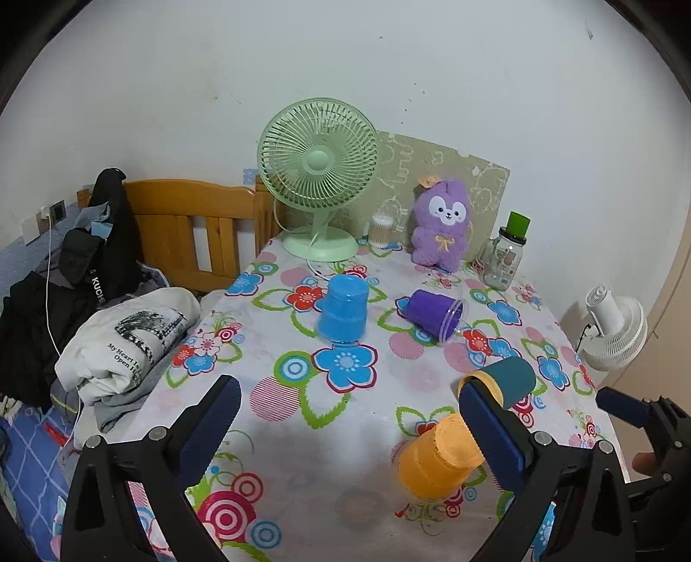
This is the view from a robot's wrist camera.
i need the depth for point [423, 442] Maybe 19.3 centimetres.
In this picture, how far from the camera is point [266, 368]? It's 31.1 centimetres away.
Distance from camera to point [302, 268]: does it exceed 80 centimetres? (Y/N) N
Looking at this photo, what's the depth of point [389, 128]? Depth: 53.0 centimetres.
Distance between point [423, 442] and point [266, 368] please Roughly 20.5 centimetres in a straight line.
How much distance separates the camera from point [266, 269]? I'd estimate 49.6 centimetres.
